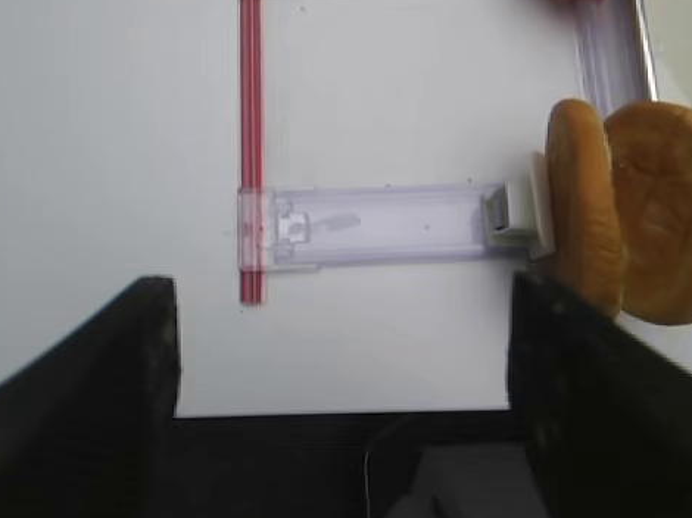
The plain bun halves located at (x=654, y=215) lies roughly two hundred three millimetres from the fingertips.
